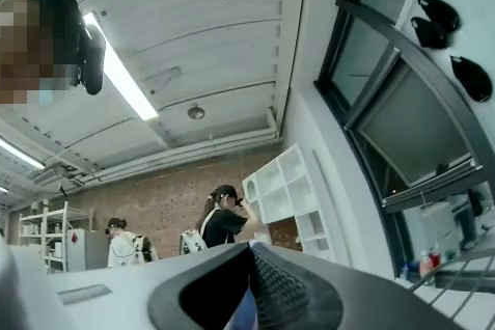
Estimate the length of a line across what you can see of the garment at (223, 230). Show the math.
Actual span ~ 20.4 cm
Edges: (207, 221), (233, 236)
Span in the image = sqrt((233 - 207)**2 + (236 - 221)**2) = 30 px
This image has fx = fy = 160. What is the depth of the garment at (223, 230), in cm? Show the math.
Depth = focal length * actual span / span in the image = 160 * 20.4 / 30 = 108.8 cm
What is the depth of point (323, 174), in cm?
150.3
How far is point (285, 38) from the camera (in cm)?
130.5
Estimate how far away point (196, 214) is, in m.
2.308
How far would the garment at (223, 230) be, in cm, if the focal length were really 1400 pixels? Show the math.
Depth = focal length * actual span / span in the image = 1400 * 20.4 / 30 = 952.0 cm
